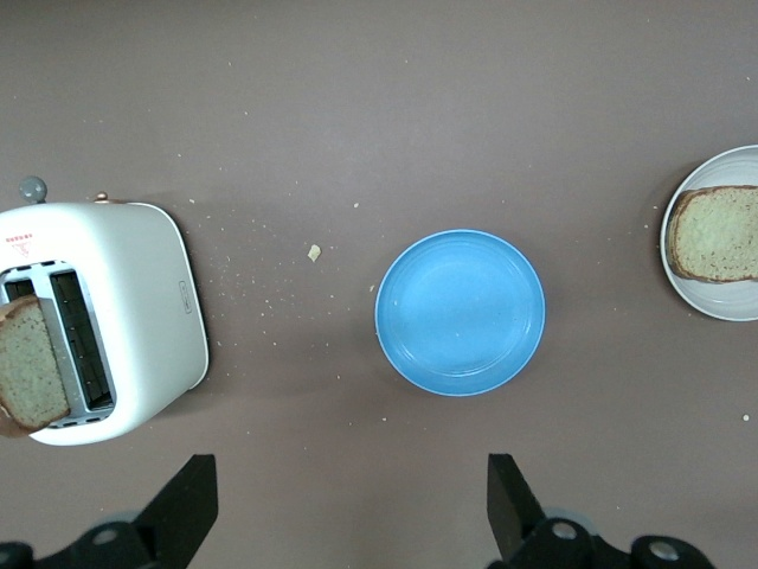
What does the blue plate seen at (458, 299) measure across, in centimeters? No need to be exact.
That'd be about 20 cm.
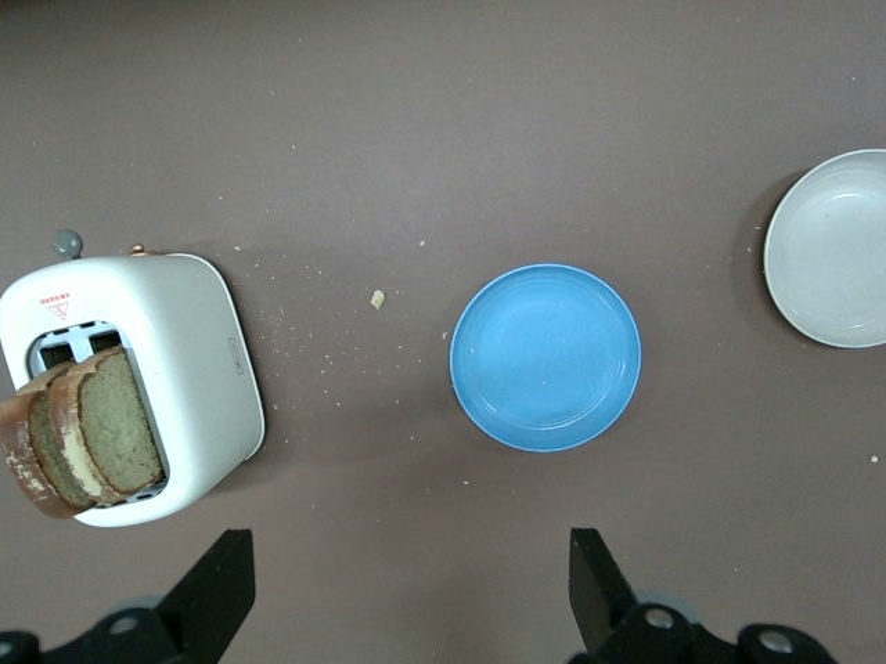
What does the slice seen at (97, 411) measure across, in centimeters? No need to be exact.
That'd be about 6 cm.
